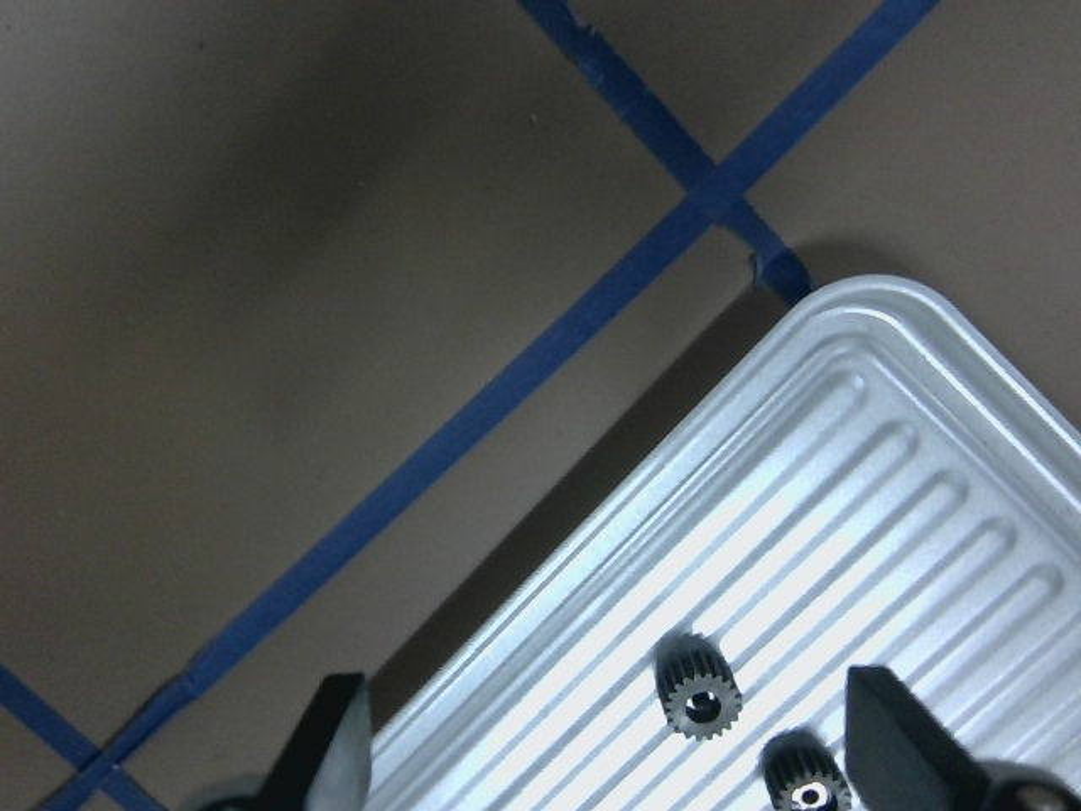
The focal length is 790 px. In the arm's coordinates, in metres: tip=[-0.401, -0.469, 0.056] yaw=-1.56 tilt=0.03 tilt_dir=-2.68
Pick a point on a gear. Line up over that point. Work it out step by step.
Gear: pixel (696, 685)
Where the gripper would land: (583, 581)
Offset right in the picture ≈ 0.031 m
Offset up in the picture ≈ -0.026 m
Picture right, in the arm's axes = (cos(yaw), sin(yaw)) = (cos(-1.56), sin(-1.56)) = (0.011, -1.000)
Picture up, in the arm's axes = (-sin(yaw), cos(yaw)) = (1.000, 0.011)
Move = offset right × picture right + offset up × picture up = 0.031 × (0.011, -1.000) + (-0.026) × (1.000, 0.011) = (-0.026, -0.031) m
New position = tip + move = (-0.401, -0.469) + (-0.026, -0.031) = (-0.427, -0.500) m
Distance to move = √((-0.026)² + (-0.031)²) = 0.040 m
Lined up to begin with (within 0.02 m)? 0.040 ≥ 0.02, so no
